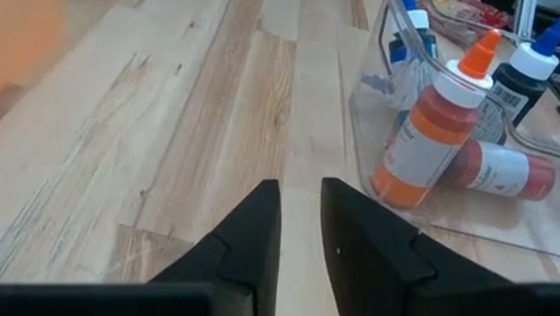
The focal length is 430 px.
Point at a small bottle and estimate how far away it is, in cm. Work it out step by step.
Location: (442, 119)
Edge pixels: (416, 101), (468, 133)
Size in the image = √((468 - 416)² + (133 - 101)²) = 61 px
True size ≈ 3.5 cm
Distance = focal length × true size / size in the image = 430 × 3.5 / 61 = 24.7 cm
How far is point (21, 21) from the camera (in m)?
0.27
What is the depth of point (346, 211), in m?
0.08
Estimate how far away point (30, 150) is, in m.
0.24
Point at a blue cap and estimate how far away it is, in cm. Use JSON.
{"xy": [547, 41], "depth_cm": 28.6}
